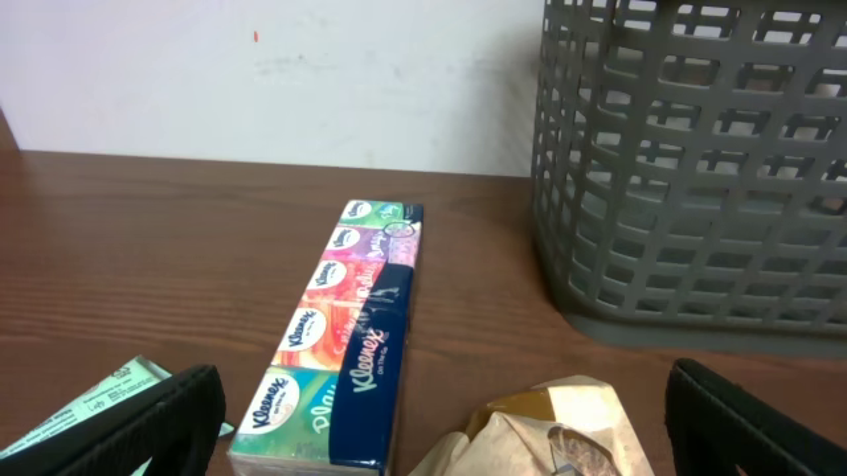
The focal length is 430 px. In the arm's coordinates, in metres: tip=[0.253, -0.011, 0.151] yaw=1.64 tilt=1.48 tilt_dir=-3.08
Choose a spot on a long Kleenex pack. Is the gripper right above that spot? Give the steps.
Long Kleenex pack: at (347, 347)
Going straight down, the gripper lands: below the image
Offset right in the image: about -0.040 m
Offset up in the image: about 0.119 m
Image right, in the arm's axes = (cos(yaw), sin(yaw)) = (cos(1.64), sin(1.64)) = (-0.069, 0.998)
Image up, in the arm's axes = (-sin(yaw), cos(yaw)) = (-0.998, -0.069)
Move = offset right * image right + offset up * image up = -0.040 * (-0.069, 0.998) + 0.119 * (-0.998, -0.069) = (-0.116, -0.048) m
Target = tip + move = (0.253, -0.011) + (-0.116, -0.048) = (0.137, -0.059) m
Distance to move = sqrt((-0.116)^2 + (-0.048)^2) = 0.126 m
Lined up (within 0.02 m)? 0.126 >= 0.02, so no
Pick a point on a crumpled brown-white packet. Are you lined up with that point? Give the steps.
Crumpled brown-white packet: at (563, 430)
Going straight down, the gripper lands: below the image
Offset right in the image: about 0.078 m
Offset up in the image: about 0.074 m
Image right, in the arm's axes = (cos(yaw), sin(yaw)) = (cos(1.64), sin(1.64)) = (-0.069, 0.998)
Image up, in the arm's axes = (-sin(yaw), cos(yaw)) = (-0.998, -0.069)
Move = offset right * image right + offset up * image up = 0.078 * (-0.069, 0.998) + 0.074 * (-0.998, -0.069) = (-0.079, 0.073) m
Target = tip + move = (0.253, -0.011) + (-0.079, 0.073) = (0.174, 0.062) m
Distance to move = sqrt((-0.079)^2 + 0.073^2) = 0.108 m
Lined up (within 0.02 m)? 0.108 >= 0.02, so no
